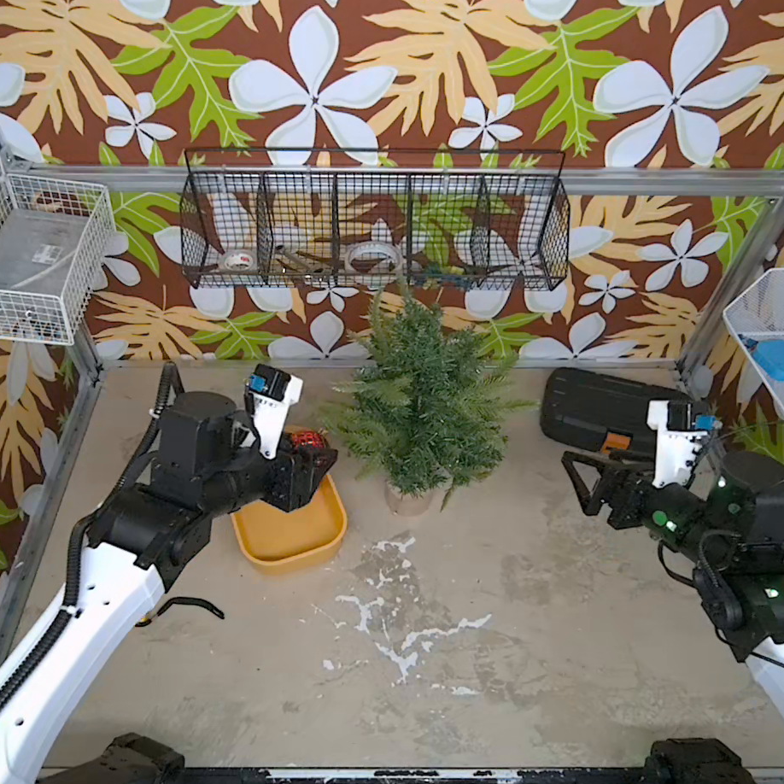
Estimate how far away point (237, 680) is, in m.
0.857
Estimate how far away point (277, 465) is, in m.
0.652
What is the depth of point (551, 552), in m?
0.979
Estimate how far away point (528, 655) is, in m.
0.881
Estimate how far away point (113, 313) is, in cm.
116.2
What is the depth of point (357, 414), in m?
0.822
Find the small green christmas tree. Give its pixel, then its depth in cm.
(414, 374), 78.0 cm
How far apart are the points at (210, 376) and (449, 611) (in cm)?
64.7
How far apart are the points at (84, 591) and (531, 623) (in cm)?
65.0
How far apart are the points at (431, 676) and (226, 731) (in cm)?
28.1
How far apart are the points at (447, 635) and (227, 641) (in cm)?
31.5
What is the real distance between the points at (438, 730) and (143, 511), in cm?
52.0
